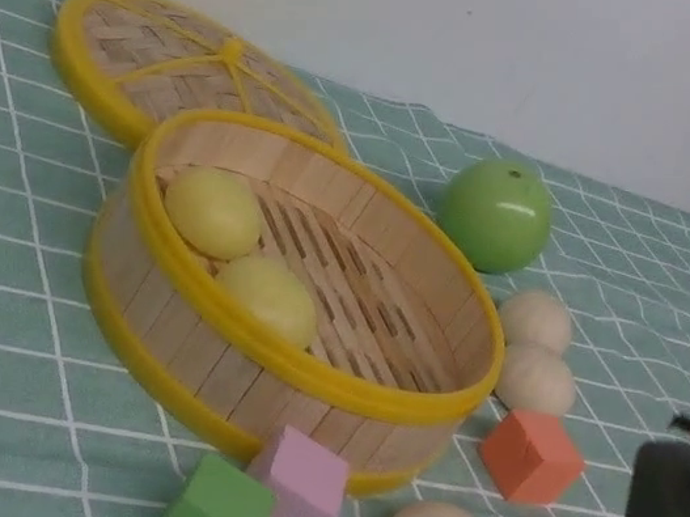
Which of these two is further from the camera: point (46, 250), point (118, 492)?
Answer: Point (46, 250)
Please determine how far apart point (473, 145) and point (118, 492) are. Roughly is fine.
Answer: 64cm
Looking at this photo, what's the depth of point (681, 471)? Roughly is fine.
Answer: 11cm
For point (554, 494) and point (144, 190), whose distance to the camera is larger?
Answer: Point (554, 494)
If I'm looking through this camera, how far away is point (352, 411)? Roughly is fine.
Answer: 54cm
Is point (473, 145) less than 50cm away from where the picture was taken?
Answer: No
